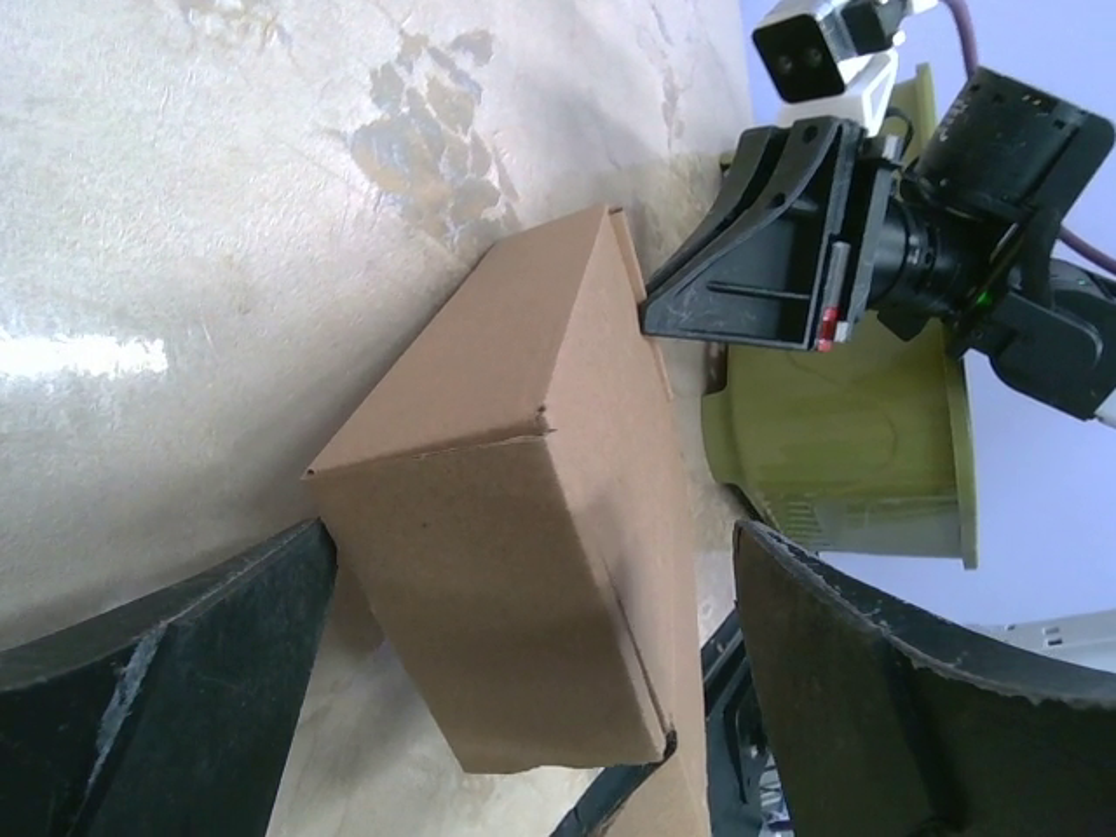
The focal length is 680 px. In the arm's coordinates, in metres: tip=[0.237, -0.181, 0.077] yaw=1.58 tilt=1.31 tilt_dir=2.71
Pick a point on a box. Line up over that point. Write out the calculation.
Box: at (501, 489)
Going straight down, the gripper lands at: (531, 536)
Error right in the picture ≈ -0.025 m
Error up in the picture ≈ 0.007 m
Picture right, in the arm's axes = (cos(yaw), sin(yaw)) = (cos(1.58), sin(1.58)) = (-0.009, 1.000)
Picture up, in the arm's axes = (-sin(yaw), cos(yaw)) = (-1.000, -0.009)
Move = error right × picture right + error up × picture up = -0.025 × (-0.009, 1.000) + 0.007 × (-1.000, -0.009) = (-0.007, -0.025) m
Target = tip + move = (0.237, -0.181) + (-0.007, -0.025) = (0.230, -0.206) m
Length of the move = √((-0.007)² + (-0.025)²) = 0.026 m
Lined up before the move (within 0.02 m)? 0.026 ≥ 0.02, so no
